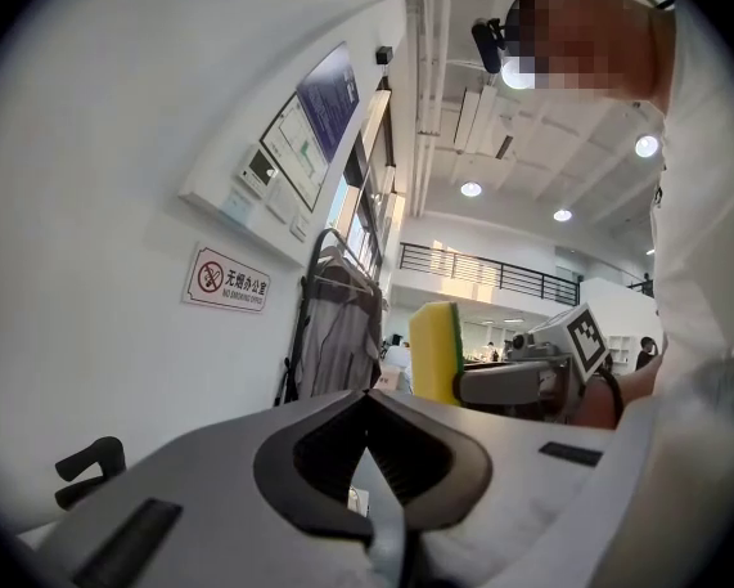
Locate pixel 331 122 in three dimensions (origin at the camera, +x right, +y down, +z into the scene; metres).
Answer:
(-0.129, -0.617, 0.555)

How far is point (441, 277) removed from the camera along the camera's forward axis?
4.703 m

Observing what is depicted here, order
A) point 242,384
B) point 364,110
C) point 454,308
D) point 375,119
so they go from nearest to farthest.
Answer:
point 454,308
point 242,384
point 364,110
point 375,119

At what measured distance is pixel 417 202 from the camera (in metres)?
4.776

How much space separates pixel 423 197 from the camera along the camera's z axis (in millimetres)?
4566

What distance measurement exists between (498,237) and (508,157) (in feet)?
6.796

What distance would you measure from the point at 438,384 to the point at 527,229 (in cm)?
639.3

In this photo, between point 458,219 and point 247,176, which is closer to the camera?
point 247,176

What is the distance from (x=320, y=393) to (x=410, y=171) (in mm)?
4469

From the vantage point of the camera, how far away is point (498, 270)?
14.833ft

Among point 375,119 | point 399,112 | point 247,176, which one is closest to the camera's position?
point 247,176

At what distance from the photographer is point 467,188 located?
4087mm

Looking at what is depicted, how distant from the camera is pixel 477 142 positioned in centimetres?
308.5

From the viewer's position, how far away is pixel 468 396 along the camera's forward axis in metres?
0.148

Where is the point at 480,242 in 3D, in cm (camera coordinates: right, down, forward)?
(302.8, -137.0, 467.0)

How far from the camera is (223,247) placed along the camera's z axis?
14.29 inches

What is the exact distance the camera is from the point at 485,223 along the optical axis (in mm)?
4610

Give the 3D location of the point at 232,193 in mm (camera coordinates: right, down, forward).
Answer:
(-260, -193, 304)

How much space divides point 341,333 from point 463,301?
15.360 ft

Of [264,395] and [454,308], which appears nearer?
[454,308]

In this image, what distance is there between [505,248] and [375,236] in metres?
3.962

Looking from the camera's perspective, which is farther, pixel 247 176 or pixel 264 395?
pixel 264 395

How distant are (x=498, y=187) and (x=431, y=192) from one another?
1.861 metres
